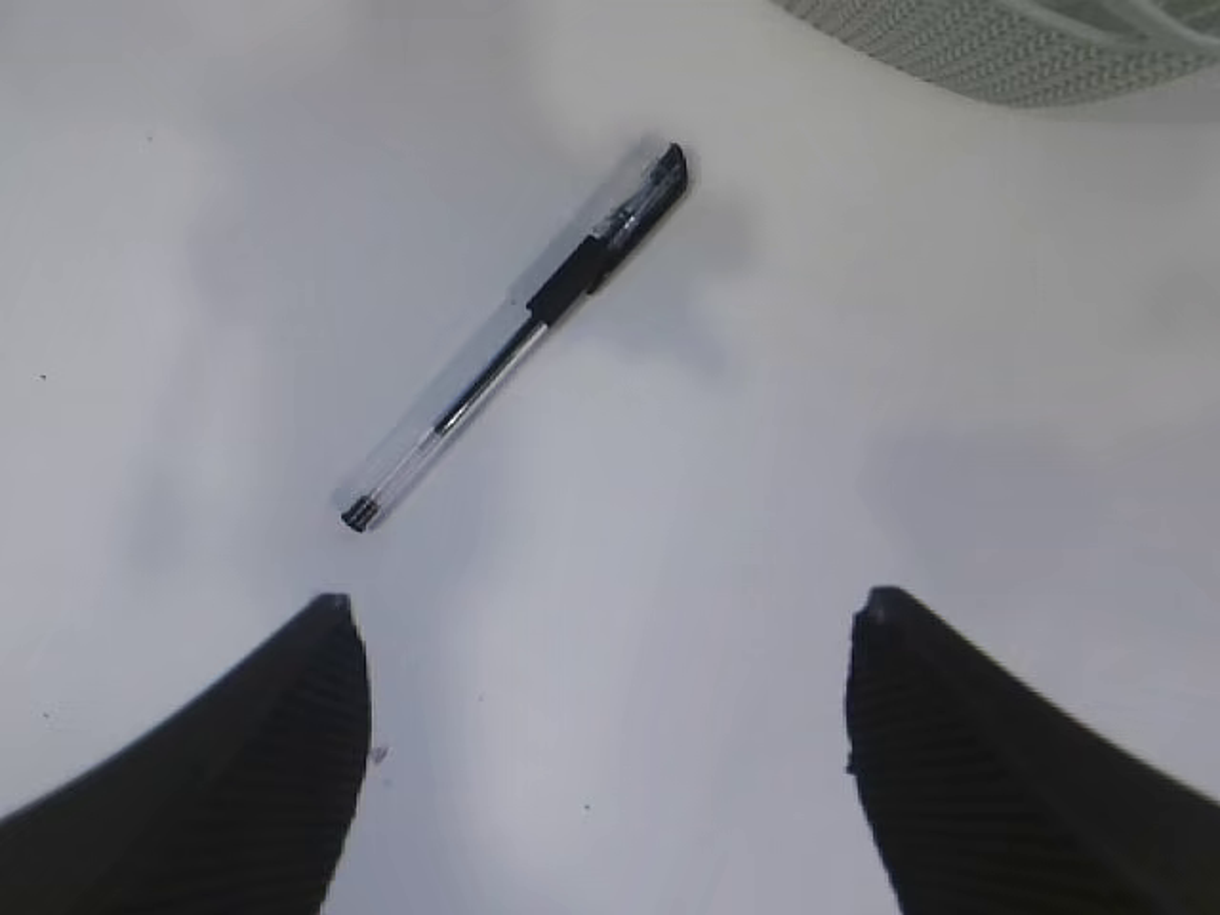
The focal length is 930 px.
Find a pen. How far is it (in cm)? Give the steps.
Position in the image: (616, 237)
Edge pixels: (352, 527), (685, 159)
Size in pixels = sqrt((685 - 352)^2 + (527 - 159)^2) = 496 px
Real size: about 14.8 cm
Depth = focal length * real size / size in pixels = 930 * 14.8 / 496 = 27.8 cm
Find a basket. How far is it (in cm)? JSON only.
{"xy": [1005, 52], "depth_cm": 25.0}
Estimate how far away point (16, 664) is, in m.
0.268
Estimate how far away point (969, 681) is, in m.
0.092
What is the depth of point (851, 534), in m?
0.298
